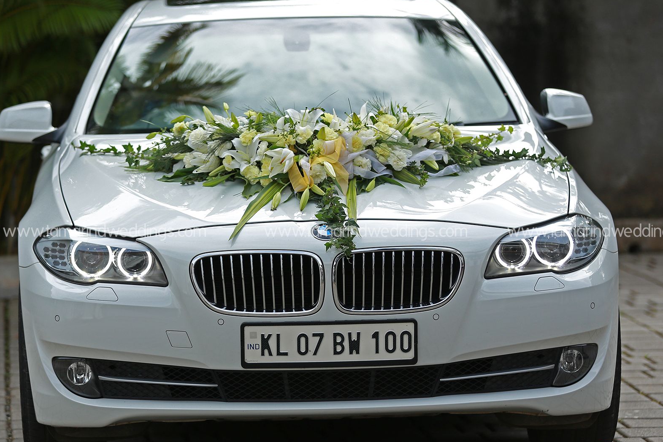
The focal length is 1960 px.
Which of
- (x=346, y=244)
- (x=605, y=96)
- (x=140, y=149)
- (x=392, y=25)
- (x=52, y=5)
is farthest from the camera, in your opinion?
(x=605, y=96)

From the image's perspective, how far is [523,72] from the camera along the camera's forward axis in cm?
1655

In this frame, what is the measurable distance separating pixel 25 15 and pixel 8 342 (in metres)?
2.42

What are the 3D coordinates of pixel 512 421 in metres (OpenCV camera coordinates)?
(0.59, 0.66, 6.41)

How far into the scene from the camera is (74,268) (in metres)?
5.99

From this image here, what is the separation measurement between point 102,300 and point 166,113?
230 centimetres

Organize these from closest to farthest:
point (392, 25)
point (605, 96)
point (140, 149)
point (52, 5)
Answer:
point (140, 149), point (392, 25), point (52, 5), point (605, 96)

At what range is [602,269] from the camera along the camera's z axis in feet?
20.1

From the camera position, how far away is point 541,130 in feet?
26.1

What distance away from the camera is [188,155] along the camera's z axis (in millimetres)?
6802

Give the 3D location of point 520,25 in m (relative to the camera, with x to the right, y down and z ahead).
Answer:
(1.58, -1.63, 16.42)

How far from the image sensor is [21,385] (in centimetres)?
658

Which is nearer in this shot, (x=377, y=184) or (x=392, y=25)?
(x=377, y=184)

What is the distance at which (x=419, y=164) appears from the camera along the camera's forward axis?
21.9 feet

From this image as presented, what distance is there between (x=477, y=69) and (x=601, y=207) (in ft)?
6.60

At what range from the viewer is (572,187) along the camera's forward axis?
6.61m

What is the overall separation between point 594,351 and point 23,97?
24.8 feet

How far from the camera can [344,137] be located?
678 centimetres

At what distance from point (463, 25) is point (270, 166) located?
8.87 feet

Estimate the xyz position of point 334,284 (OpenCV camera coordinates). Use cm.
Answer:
(1, 19, 578)

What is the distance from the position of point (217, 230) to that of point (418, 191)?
79 centimetres

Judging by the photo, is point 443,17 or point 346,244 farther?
point 443,17
